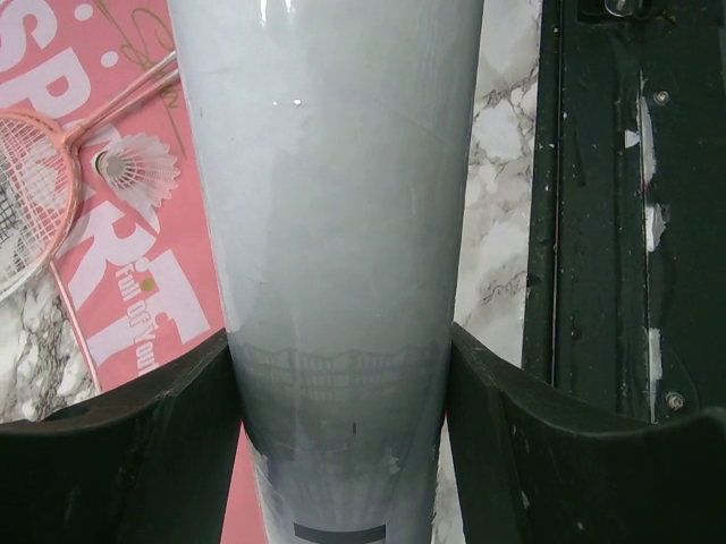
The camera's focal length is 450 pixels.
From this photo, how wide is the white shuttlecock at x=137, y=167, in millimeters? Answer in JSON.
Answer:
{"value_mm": 64}
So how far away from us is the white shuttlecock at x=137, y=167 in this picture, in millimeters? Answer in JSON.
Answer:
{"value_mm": 411}
